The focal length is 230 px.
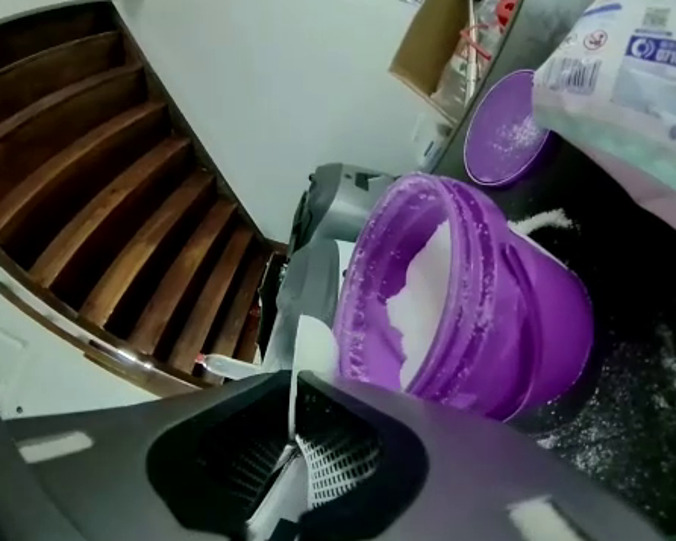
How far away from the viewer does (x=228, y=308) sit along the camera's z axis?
1506 mm

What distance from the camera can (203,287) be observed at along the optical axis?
4.282ft

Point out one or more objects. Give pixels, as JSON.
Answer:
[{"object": "detergent bag", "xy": [667, 78]}]

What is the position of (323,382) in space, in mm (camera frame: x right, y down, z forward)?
(-5, 49, 96)

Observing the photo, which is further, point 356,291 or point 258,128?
point 258,128

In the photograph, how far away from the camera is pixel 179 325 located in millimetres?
1083

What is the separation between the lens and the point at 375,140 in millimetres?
1200

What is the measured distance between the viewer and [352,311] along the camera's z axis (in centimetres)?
23.1

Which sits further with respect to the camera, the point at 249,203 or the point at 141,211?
the point at 249,203

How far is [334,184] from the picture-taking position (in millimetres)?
1001

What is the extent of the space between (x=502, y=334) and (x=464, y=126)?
403 mm

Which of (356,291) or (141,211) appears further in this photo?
(141,211)

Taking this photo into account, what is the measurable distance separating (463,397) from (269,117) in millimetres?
1422

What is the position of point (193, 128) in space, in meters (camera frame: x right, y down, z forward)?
(-0.863, -0.885, 1.086)

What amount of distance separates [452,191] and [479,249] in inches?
1.39

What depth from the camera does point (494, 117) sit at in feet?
0.846

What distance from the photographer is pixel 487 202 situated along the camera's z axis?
10.3 cm

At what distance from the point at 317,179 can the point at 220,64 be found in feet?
2.799
